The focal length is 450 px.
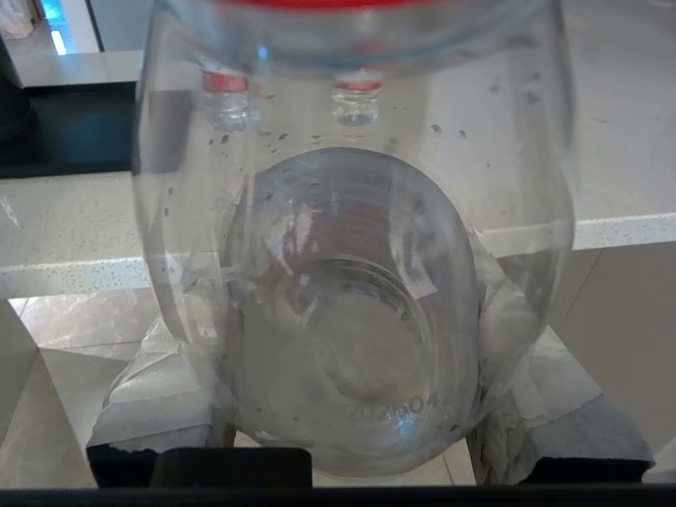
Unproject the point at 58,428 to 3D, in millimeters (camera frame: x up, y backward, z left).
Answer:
(-459, -1124, 733)

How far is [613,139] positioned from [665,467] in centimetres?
86.8

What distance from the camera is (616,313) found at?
1070 millimetres

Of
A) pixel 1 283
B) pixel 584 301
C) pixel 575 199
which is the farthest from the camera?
pixel 584 301

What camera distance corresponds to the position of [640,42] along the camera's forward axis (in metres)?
0.90

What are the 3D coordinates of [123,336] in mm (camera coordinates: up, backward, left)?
(-256, -1349, 663)

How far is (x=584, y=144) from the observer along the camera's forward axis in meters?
0.60

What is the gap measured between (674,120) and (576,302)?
0.62 metres

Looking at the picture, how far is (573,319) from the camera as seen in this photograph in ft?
3.94

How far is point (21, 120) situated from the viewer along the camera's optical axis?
1.839 feet

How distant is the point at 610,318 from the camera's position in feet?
3.58

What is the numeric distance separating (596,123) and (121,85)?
0.68 meters

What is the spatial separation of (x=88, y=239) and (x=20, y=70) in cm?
51.7

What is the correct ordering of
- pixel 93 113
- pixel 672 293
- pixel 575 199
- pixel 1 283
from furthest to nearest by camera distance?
pixel 672 293
pixel 93 113
pixel 575 199
pixel 1 283

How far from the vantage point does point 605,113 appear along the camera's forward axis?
67.0 centimetres

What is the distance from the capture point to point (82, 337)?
133.4 cm

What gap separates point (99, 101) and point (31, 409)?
3.129ft

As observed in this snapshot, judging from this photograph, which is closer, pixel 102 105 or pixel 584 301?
pixel 102 105

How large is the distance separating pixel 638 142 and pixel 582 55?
323 millimetres

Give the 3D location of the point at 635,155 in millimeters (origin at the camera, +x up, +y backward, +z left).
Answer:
(118, -580, -359)

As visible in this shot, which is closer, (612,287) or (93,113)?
(93,113)

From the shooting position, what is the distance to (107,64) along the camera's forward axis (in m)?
0.76

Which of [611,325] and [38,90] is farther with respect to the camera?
[611,325]
